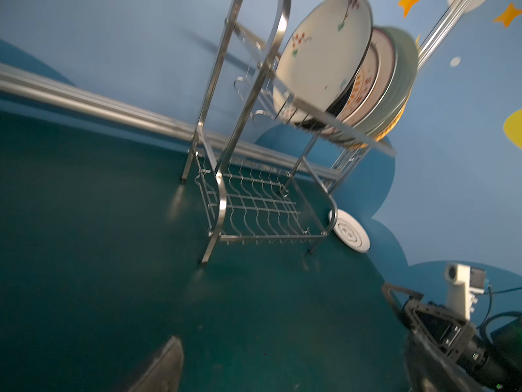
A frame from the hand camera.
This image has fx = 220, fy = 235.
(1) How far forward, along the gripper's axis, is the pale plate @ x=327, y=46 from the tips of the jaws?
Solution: Roughly 38.7 centimeters.
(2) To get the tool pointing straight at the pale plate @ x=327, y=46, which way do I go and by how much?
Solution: Move 6.3 centimeters right and 16.0 centimeters up to align with the pale plate @ x=327, y=46.
